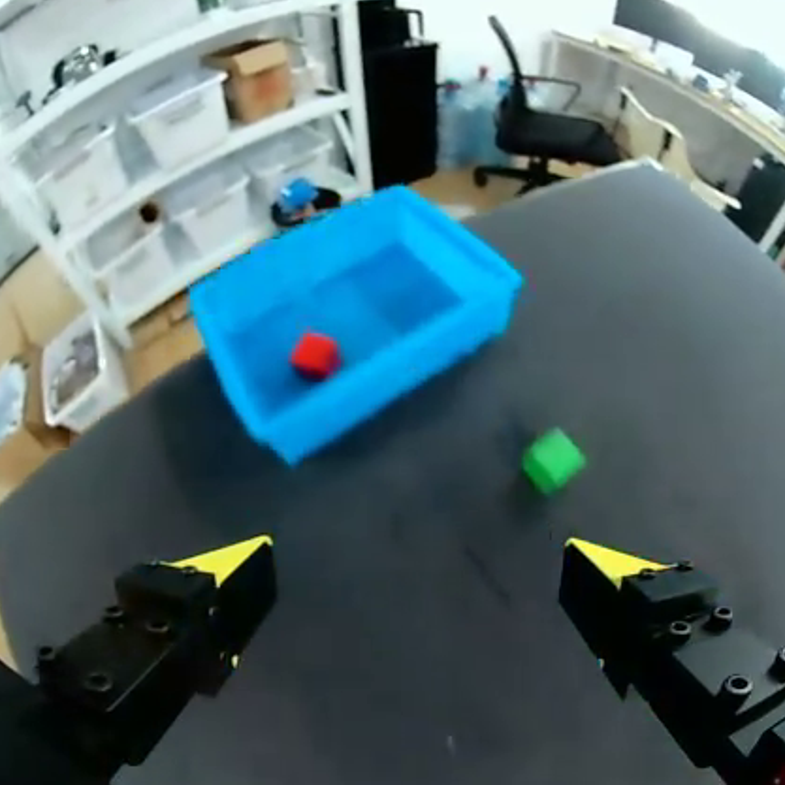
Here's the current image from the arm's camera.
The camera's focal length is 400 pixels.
If the green cube at pixel (554, 456) stays put, which way does the red cube at pixel (315, 360) go to reach it, right or left?

Right

Given that the green cube at pixel (554, 456) won't move, must the blue plastic box at pixel (383, 275) go left or right to reach it?

Right

Does the green cube at pixel (554, 456) have a width below 8 centimetres?

Yes

Image-space vertical direction needed to move the green cube at pixel (554, 456) onto the blue plastic box at pixel (383, 275): up or down?

Up

